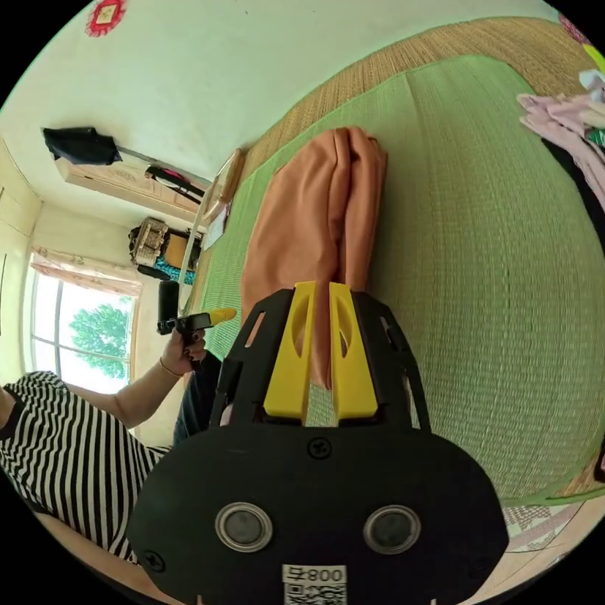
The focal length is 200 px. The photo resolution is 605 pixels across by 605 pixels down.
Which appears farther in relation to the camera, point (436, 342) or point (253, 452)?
point (436, 342)

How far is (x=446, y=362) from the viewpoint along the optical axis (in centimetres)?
16.6

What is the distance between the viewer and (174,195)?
160.1 centimetres

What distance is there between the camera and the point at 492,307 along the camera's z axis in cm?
14.0

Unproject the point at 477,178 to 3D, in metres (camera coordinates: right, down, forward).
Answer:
(0.200, -0.141, 0.153)

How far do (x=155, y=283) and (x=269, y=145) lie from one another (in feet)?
9.359

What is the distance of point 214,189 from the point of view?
1079 millimetres

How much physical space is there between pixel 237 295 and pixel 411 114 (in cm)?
60.4

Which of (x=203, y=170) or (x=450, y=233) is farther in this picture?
(x=203, y=170)

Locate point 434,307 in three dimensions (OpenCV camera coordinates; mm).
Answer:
(136, 7, 184)

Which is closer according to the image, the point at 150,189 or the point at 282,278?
the point at 282,278

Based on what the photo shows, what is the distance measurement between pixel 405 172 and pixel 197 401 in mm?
722

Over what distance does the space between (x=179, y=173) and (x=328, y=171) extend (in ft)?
4.763

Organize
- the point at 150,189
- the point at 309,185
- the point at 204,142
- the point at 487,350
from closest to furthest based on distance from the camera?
the point at 487,350, the point at 309,185, the point at 204,142, the point at 150,189

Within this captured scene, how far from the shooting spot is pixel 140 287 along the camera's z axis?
2.496m

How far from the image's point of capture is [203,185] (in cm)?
125.2

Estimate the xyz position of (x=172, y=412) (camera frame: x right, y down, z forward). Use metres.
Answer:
(-2.204, 1.846, 2.804)

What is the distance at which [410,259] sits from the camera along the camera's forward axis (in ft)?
0.706

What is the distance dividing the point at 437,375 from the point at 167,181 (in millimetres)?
1728

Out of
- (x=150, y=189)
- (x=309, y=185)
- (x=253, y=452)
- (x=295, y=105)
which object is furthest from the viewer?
(x=150, y=189)

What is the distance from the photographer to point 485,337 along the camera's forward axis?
0.465 feet

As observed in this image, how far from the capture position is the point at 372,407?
6.1 centimetres

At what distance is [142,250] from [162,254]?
0.269m
